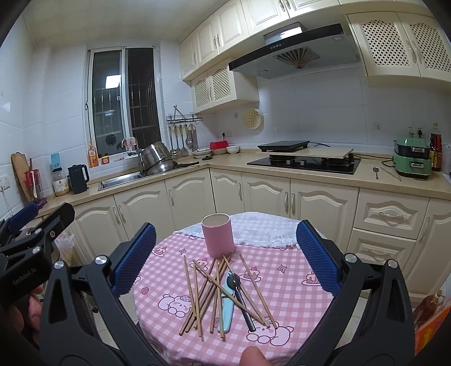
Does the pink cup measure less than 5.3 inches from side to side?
yes

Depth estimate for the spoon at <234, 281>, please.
13.8 inches

